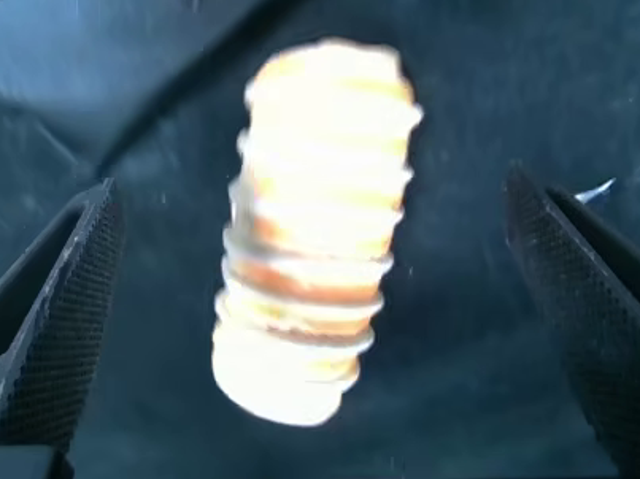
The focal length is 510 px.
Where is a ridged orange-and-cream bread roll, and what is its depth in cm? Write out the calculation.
Pixel: (316, 191)
Edges: (280, 423), (344, 41)
Size in pixels = √((344 - 280)² + (423 - 41)²) = 387 px
Actual size ≈ 13.8 cm
Depth = focal length · actual size / size in pixels = 510 · 13.8 / 387 = 18.2 cm
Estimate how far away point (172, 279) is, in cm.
21.4
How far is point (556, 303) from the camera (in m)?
0.097
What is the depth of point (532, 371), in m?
0.221
